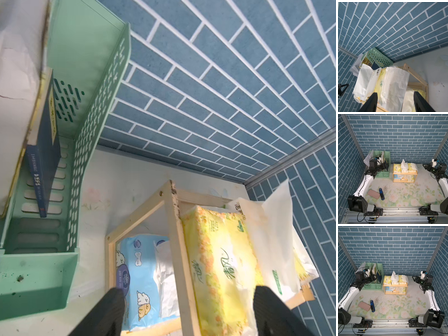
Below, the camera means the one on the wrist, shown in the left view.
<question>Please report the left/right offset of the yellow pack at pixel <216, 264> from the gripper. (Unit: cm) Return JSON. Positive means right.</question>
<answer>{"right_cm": 3.0}</answer>
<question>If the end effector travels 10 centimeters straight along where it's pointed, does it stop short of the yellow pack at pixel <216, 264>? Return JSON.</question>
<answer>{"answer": false}</answer>
